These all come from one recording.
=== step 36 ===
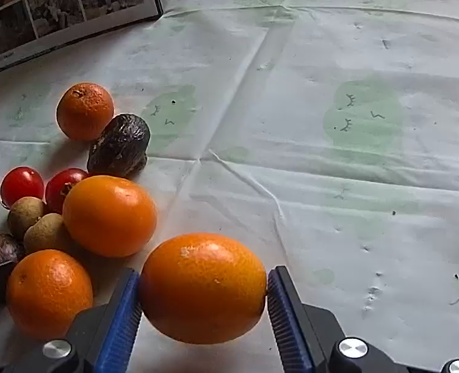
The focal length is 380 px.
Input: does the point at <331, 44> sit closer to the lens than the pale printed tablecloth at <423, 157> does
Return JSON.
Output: {"estimate": false}
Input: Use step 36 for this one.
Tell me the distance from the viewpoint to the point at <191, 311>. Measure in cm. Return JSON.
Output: {"estimate_cm": 10.4}
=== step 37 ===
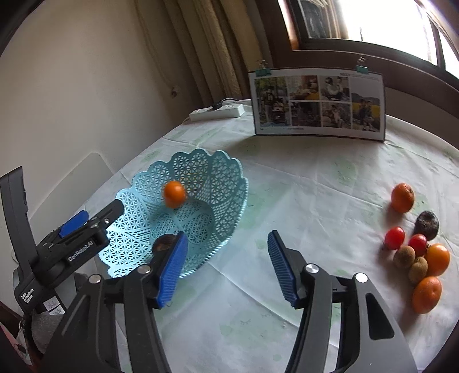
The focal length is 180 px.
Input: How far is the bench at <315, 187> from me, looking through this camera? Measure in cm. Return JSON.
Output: {"estimate_cm": 22.7}
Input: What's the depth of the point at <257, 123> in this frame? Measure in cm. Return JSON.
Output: {"estimate_cm": 36.1}
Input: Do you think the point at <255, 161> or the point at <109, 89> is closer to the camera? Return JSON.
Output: {"estimate": "point at <255, 161>"}
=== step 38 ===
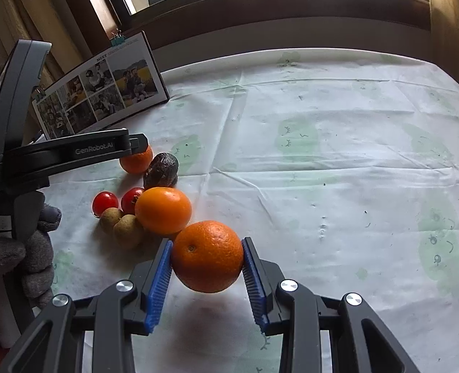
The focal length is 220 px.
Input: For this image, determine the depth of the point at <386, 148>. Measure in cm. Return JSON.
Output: {"estimate_cm": 17.0}
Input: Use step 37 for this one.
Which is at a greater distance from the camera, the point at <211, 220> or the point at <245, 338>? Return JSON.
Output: {"estimate": "point at <211, 220>"}
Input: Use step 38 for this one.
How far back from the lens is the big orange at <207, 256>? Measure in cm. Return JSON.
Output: {"estimate_cm": 9.9}
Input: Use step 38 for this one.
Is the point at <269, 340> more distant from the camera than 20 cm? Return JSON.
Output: {"estimate": false}
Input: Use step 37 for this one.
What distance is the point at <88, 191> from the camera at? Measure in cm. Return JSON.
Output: {"estimate_cm": 61.6}
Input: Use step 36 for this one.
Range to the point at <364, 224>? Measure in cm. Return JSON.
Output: {"estimate_cm": 15.4}
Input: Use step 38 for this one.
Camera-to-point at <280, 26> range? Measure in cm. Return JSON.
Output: {"estimate_cm": 52.3}
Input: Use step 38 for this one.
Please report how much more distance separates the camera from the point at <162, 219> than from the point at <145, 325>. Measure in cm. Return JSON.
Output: {"estimate_cm": 9.0}
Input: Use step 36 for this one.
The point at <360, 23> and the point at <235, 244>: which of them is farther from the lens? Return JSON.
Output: {"estimate": "point at <360, 23>"}
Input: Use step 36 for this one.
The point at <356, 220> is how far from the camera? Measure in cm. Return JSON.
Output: {"estimate_cm": 15.5}
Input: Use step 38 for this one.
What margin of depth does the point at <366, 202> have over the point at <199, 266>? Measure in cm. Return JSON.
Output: {"estimate_cm": 4.4}
